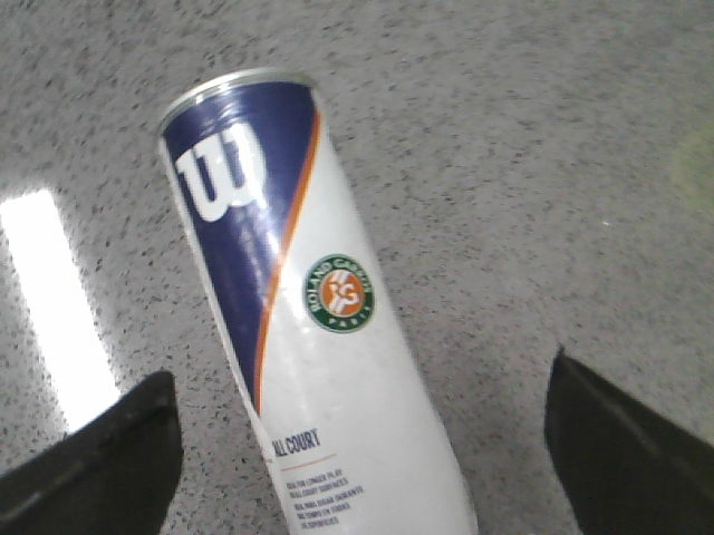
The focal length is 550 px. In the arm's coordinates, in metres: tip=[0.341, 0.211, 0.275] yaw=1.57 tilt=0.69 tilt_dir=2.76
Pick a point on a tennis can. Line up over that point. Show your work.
Tennis can: pixel (350, 431)
Going straight down, the gripper lands at: (300, 408)
Gap right in the image: about 0.018 m
Gap up in the image: about -0.008 m
Image right, in the arm's axes = (cos(yaw), sin(yaw)) = (cos(1.57), sin(1.57)) = (0.001, 1.000)
Image up, in the arm's axes = (-sin(yaw), cos(yaw)) = (-1.000, 0.001)
Move = gap right * image right + gap up * image up = 0.018 * (0.001, 1.000) + (-0.008) * (-1.000, 0.001) = (0.008, 0.018) m
Target = tip + move = (0.341, 0.211) + (0.008, 0.018) = (0.349, 0.229) m
Distance to move = sqrt(0.008^2 + 0.018^2) = 0.01970 m
Lined up already (within 0.02 m)? 0.01970 < 0.02, so yes
